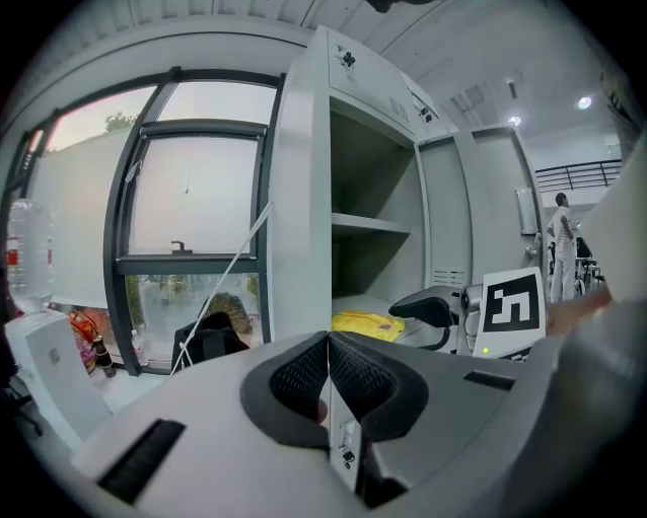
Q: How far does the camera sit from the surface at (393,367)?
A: Approximately 6 cm
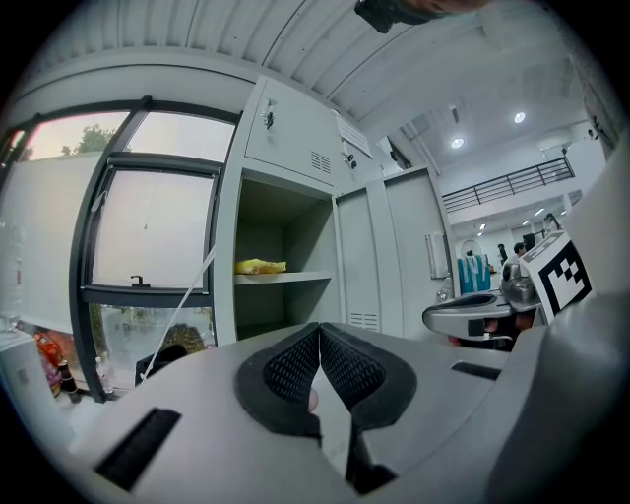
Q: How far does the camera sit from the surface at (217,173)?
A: Approximately 82 cm
